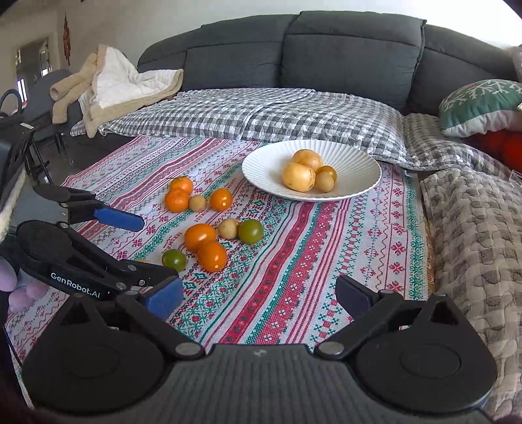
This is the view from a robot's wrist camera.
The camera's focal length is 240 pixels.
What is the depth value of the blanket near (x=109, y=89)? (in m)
1.031 meters
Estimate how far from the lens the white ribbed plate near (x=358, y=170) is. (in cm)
36.1 centimeters
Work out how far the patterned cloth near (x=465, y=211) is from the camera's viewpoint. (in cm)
22.6 centimeters
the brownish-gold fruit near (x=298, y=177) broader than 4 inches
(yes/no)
no
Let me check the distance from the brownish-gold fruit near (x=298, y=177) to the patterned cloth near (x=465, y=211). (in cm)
23.7 centimeters
